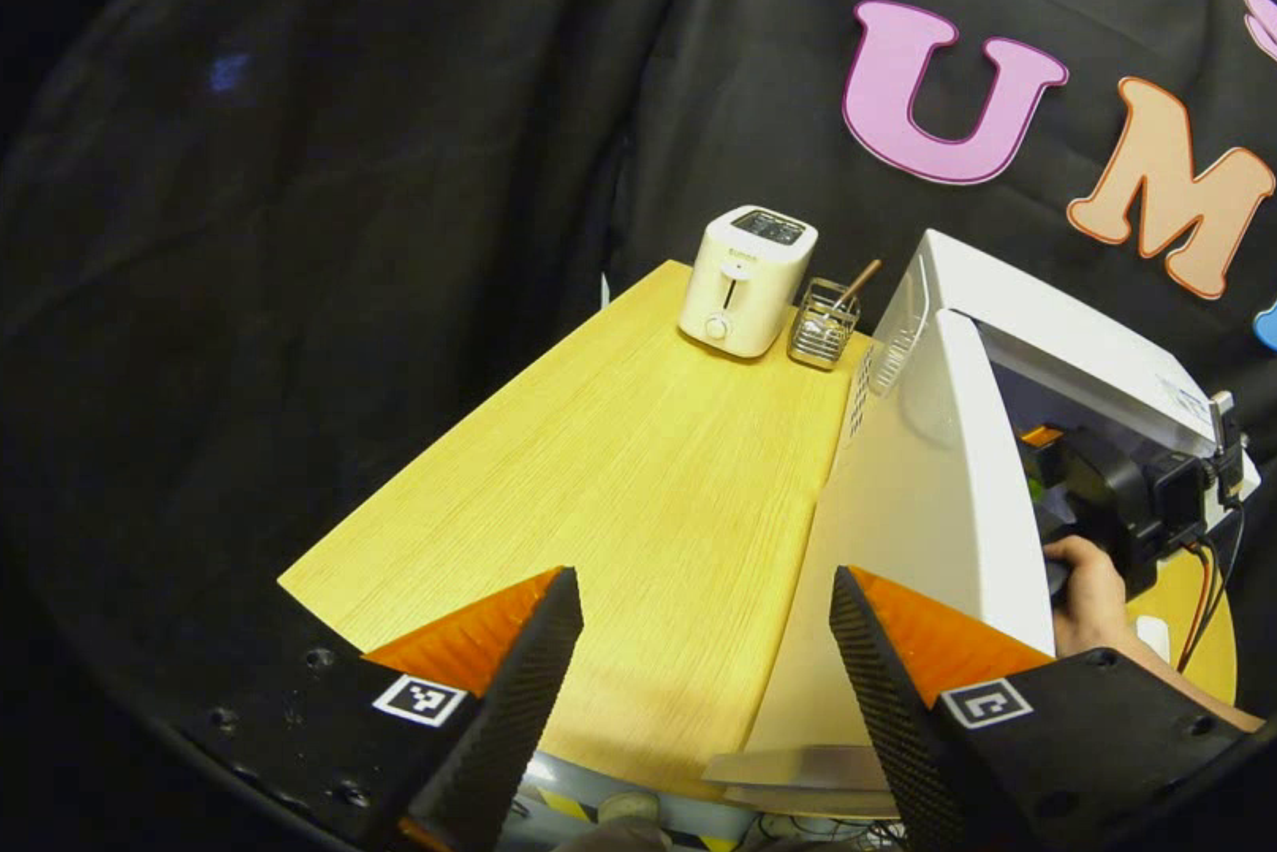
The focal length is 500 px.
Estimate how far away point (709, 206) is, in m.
0.79
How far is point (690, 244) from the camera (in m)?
0.82
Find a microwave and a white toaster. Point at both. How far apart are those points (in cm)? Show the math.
Microwave: at (1061, 349), depth ≈ 32.3 cm
White toaster: at (744, 277), depth ≈ 56.5 cm
Offset across the image ≈ 25.1 cm
Depth offset = 56.5 - 32.3 = 24.2 cm
Distance = sqrt(offset across the image^2 + depth offset^2) = sqrt(25.1^2 + 24.2^2) = 34.9 cm
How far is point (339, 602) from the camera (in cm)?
23.2
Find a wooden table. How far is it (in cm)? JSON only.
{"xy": [633, 475], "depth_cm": 41.8}
